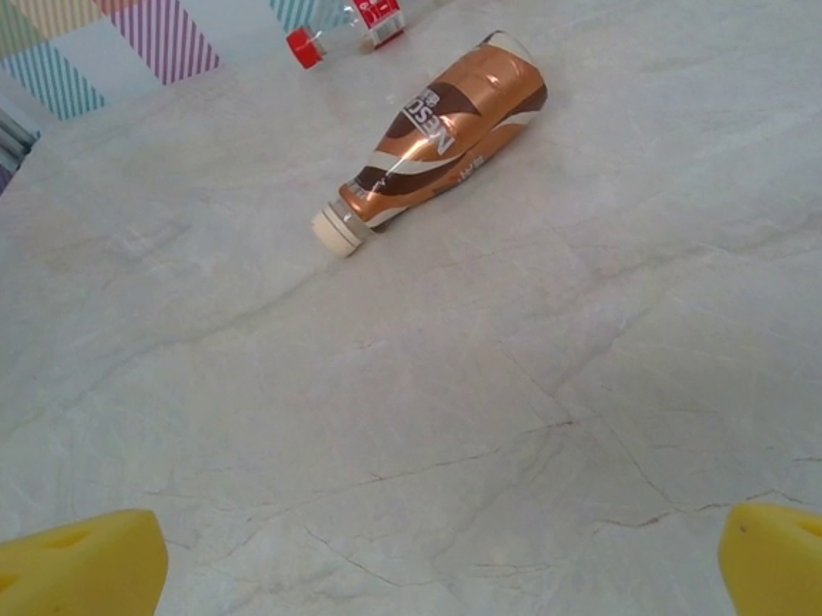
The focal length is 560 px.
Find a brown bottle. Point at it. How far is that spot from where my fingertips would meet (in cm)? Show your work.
Where the fingertips would meet: pixel (440, 535), depth ≈ 9.3 cm
Brown bottle: pixel (481, 103), depth ≈ 31.6 cm
Forward = object depth − fingertip depth = 31.6 − 9.3 = 22.3 cm
Right of the fingertips ≈ 2.7 cm
Down from the fingertips ≈ -16.1 cm
Distance = √(forward² + right² + down²) = √(22.3² + 2.7² + (-16.1)²) = 27.6 cm
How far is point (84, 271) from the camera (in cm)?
47.9
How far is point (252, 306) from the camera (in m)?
0.377
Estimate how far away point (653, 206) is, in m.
0.302
